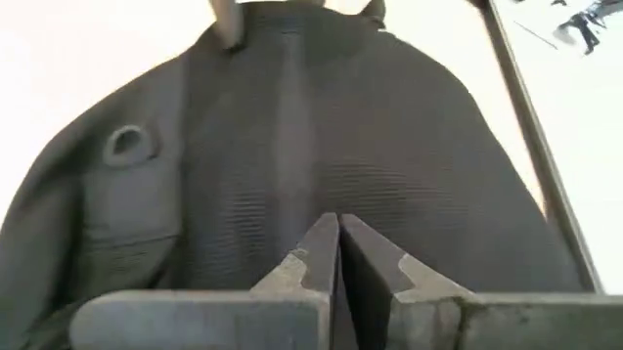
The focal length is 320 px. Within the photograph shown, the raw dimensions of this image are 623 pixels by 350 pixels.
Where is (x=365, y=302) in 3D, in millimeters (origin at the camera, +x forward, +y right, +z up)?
(77, 13, -31)

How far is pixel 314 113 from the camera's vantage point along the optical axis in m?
0.188

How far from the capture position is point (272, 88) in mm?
193

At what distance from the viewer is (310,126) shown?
0.600 feet

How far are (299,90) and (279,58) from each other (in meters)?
0.029

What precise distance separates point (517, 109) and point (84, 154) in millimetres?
479

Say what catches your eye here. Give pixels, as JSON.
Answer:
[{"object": "small ring", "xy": [123, 143]}]

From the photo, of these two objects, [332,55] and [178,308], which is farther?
[332,55]

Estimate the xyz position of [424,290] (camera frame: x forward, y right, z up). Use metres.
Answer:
(0.059, 0.021, -0.022)

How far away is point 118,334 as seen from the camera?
0.113ft

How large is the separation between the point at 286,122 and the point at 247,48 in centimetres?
6.4

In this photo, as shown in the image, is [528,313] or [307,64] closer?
[528,313]

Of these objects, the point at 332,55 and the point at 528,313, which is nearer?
the point at 528,313

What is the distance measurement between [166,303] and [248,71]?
0.185 metres

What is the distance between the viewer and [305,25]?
0.699 ft

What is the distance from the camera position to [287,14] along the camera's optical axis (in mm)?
213

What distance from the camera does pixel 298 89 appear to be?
0.194 metres

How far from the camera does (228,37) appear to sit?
0.663ft
